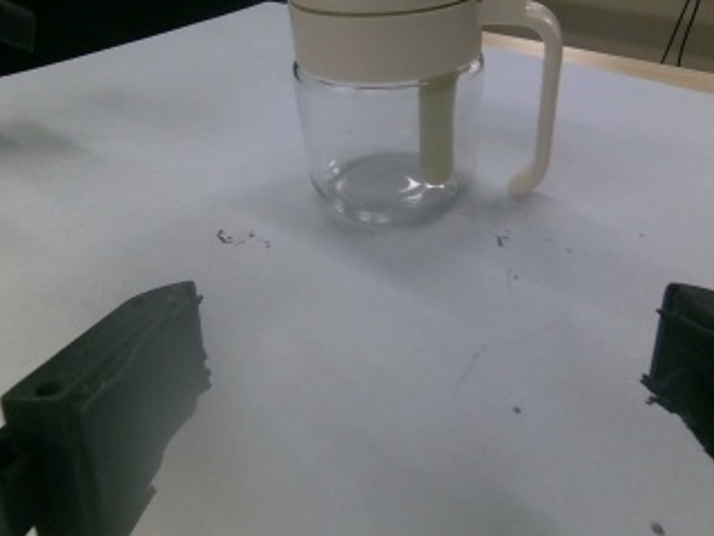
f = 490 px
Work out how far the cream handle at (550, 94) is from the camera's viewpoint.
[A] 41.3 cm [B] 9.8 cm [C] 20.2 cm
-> C
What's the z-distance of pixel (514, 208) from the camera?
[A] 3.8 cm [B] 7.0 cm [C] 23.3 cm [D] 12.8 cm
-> C
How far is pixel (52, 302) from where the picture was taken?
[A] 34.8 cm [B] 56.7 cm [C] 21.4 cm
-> C
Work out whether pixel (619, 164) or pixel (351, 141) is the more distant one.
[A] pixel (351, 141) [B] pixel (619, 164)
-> B
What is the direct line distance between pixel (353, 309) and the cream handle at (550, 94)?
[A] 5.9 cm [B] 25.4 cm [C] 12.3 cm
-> C
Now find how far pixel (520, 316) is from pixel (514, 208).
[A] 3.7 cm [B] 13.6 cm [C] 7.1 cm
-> C
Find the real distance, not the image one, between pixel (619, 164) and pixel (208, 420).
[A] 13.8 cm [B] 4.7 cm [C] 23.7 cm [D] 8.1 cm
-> C
